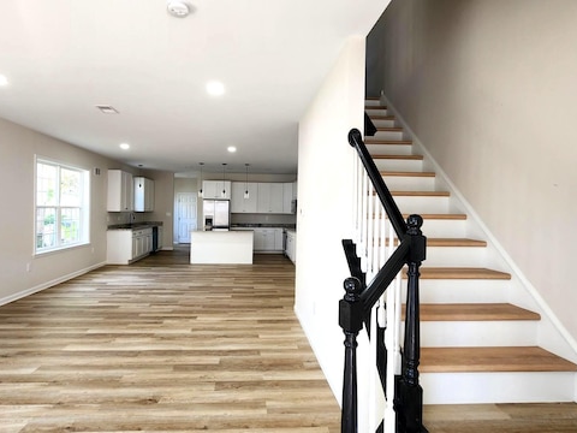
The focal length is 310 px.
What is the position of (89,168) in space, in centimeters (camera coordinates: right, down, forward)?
(-415, -98, 598)

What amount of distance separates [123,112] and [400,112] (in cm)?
346

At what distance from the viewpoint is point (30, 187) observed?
4.33 meters

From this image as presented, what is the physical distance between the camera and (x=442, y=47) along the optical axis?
3207mm

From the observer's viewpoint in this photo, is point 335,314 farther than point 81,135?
No

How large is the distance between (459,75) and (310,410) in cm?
304

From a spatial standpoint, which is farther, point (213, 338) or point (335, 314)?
point (213, 338)

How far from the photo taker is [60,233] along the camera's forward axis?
17.3 ft

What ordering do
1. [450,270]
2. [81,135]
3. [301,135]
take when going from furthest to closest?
[81,135] > [301,135] > [450,270]

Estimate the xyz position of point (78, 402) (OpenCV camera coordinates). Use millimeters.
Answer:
(-1444, 1272, 1969)

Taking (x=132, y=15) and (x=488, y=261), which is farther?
(x=488, y=261)

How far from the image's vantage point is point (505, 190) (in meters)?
2.40

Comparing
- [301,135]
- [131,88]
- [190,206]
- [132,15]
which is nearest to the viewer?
[132,15]

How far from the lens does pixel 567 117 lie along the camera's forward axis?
1964 millimetres

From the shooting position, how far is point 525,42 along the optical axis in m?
2.26

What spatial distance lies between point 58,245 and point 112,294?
1695 millimetres

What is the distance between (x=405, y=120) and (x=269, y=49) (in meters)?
2.22

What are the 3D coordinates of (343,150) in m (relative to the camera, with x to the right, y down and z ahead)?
(0.38, -0.47, 2.24)

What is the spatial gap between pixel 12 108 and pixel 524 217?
17.1ft

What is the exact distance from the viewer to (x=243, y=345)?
298 centimetres

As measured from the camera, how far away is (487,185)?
8.45 feet

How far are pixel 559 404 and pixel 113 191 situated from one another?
7.70 m

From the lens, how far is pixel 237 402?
2.09 meters
